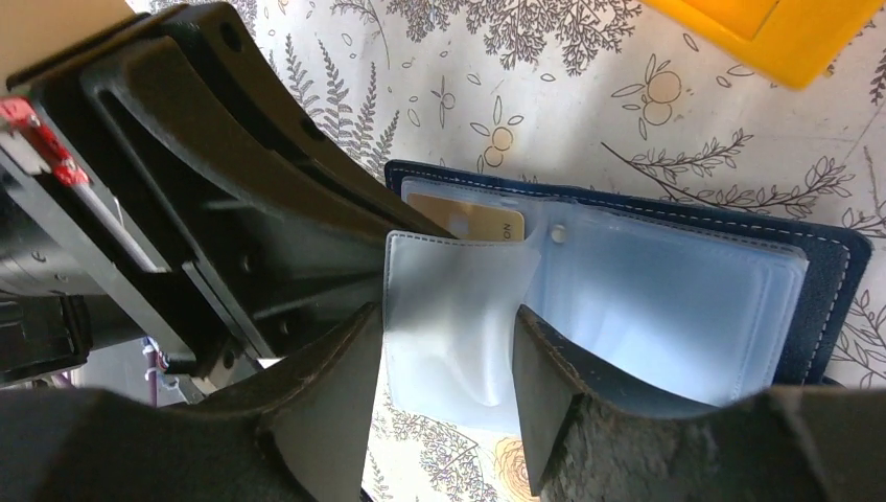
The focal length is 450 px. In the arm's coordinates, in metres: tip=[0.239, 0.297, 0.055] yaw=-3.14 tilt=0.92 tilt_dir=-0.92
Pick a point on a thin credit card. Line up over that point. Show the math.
Thin credit card: at (474, 222)
Where the gripper would land: (444, 311)
Gap right in the picture: about 0.001 m
Gap up in the picture: about 0.028 m
Picture right, in the arm's axes = (cos(yaw), sin(yaw)) = (cos(-3.14), sin(-3.14)) = (-1.000, -0.002)
Picture up, in the arm's axes = (-sin(yaw), cos(yaw)) = (0.002, -1.000)
Move = gap right * picture right + gap up * picture up = 0.001 * (-1.000, -0.002) + 0.028 * (0.002, -1.000) = (-0.001, -0.028) m
Target = tip + move = (0.239, 0.297) + (-0.001, -0.028) = (0.238, 0.269) m
Distance to move = sqrt((-0.001)^2 + (-0.028)^2) = 0.028 m
Already lined up (within 0.02 m)? 0.028 >= 0.02, so no
